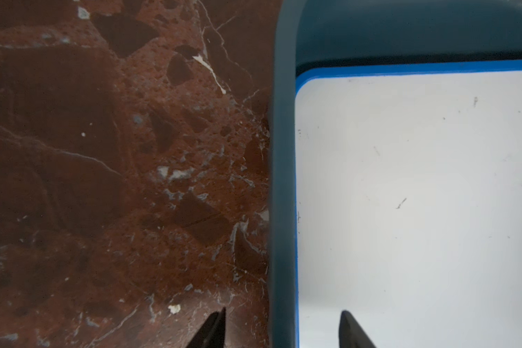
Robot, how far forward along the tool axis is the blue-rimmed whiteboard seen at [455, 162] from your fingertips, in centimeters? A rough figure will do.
roughly 7 centimeters

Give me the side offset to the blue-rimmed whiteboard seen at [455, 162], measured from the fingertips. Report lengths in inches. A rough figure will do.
right: 4 inches

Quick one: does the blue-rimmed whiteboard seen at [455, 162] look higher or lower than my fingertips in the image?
higher

